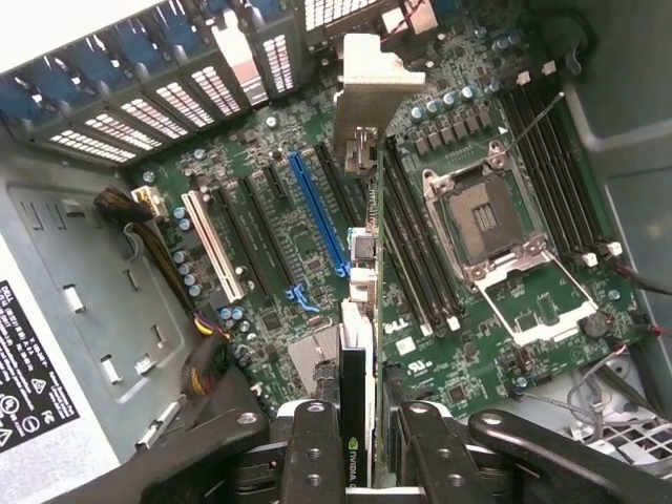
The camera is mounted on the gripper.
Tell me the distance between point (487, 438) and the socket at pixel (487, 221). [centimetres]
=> Roughly 24.7 cm.
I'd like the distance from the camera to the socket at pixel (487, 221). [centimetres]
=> The camera is 31.8 cm from the socket at pixel (487, 221).
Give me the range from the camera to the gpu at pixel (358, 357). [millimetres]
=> The camera is 136 mm from the gpu at pixel (358, 357).
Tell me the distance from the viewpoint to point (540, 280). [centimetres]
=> Looks like 32.5 cm.
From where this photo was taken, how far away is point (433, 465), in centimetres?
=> Somewhere near 8.1 cm.
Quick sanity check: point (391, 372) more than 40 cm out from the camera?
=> No.
